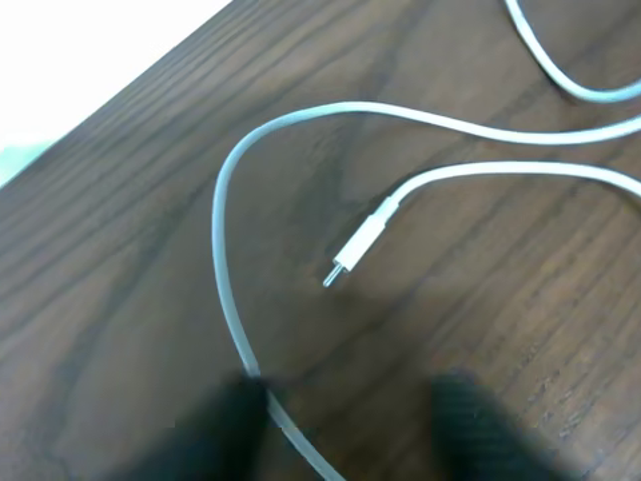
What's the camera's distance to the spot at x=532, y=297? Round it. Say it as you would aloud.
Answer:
Eleven centimetres.
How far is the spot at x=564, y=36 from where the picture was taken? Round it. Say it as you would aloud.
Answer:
Fourteen centimetres.
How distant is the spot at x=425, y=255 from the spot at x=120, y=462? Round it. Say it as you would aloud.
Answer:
Ten centimetres.
